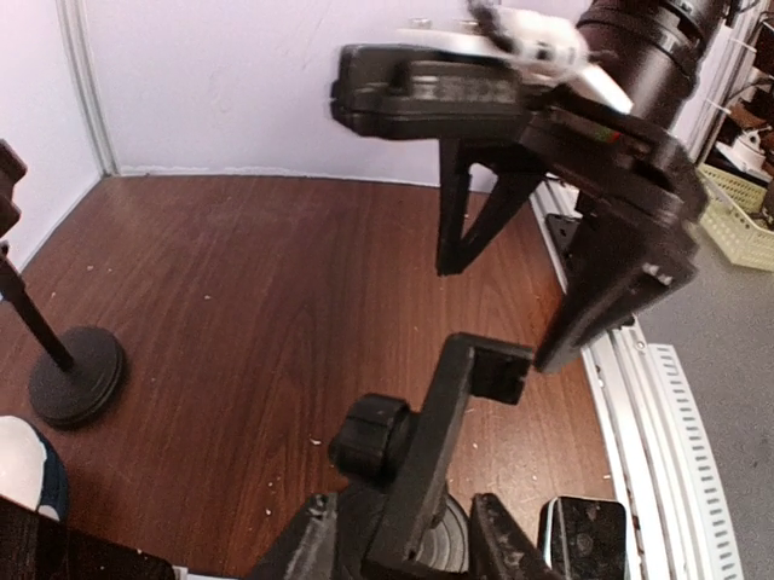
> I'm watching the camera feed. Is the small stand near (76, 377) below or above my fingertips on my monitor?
above
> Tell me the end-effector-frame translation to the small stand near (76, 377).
left: 29.4 cm, down: 9.3 cm, forward: 16.7 cm
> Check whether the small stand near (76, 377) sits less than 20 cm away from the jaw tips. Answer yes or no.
no
